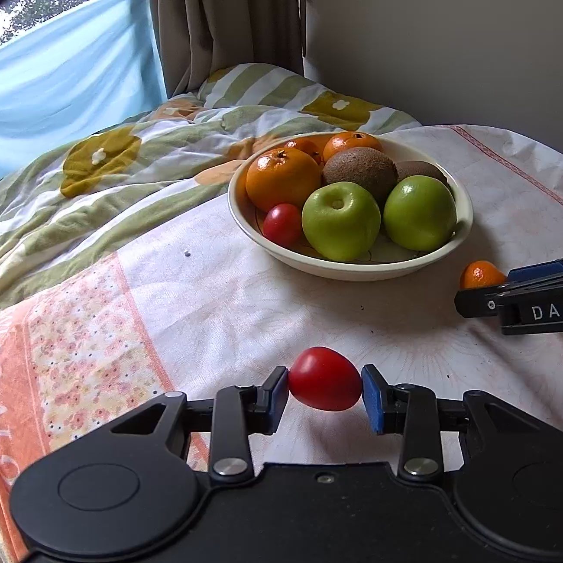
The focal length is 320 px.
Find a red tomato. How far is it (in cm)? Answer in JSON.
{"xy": [322, 378], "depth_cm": 13.8}
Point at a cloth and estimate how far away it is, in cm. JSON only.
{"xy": [190, 307], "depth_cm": 21.7}
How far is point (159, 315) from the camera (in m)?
0.212
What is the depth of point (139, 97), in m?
1.011
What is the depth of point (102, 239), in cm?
51.8
